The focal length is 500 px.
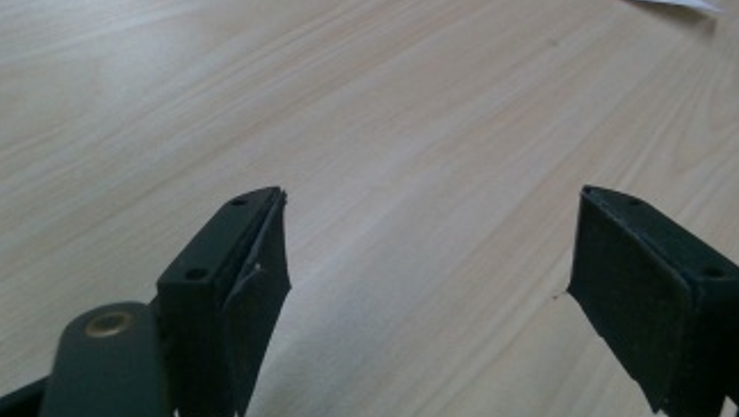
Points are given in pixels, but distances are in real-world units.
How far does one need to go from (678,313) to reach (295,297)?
0.106 metres

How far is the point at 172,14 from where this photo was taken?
205 mm

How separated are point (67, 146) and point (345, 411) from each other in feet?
0.406

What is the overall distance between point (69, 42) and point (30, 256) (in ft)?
0.296

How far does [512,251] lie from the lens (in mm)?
171

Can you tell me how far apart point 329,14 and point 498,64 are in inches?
3.15

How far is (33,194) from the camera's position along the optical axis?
15.5cm

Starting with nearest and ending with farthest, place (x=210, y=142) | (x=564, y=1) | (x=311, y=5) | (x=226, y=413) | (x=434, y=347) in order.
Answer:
(x=226, y=413)
(x=434, y=347)
(x=210, y=142)
(x=311, y=5)
(x=564, y=1)

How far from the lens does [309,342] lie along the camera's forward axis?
0.475 ft

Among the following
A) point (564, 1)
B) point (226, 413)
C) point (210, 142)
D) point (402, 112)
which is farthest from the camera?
point (564, 1)

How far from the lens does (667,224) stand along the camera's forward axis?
82 mm

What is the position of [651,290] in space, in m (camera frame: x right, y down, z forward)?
(0.044, 0.013, 0.075)

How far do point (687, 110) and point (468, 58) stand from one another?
107 millimetres

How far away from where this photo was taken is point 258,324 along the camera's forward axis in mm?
85

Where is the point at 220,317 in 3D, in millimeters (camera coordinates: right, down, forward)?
(-21, 15, 69)

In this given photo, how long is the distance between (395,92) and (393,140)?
0.084 ft

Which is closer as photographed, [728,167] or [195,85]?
[195,85]

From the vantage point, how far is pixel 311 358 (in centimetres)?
14.3

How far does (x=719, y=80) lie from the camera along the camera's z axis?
24.3cm

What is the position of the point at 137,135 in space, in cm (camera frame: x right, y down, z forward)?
(-8.0, -2.5, 17.2)

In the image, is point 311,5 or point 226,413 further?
point 311,5

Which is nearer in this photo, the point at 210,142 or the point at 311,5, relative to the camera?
the point at 210,142

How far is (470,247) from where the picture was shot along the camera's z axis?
169mm
